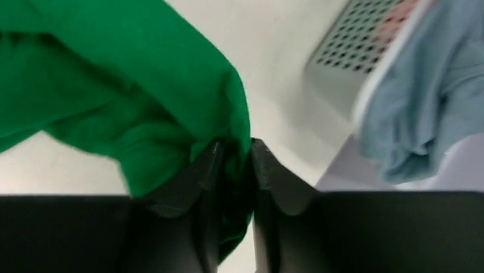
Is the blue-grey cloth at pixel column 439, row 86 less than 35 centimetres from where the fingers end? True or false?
True.
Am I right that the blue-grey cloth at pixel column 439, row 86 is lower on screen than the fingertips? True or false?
False.
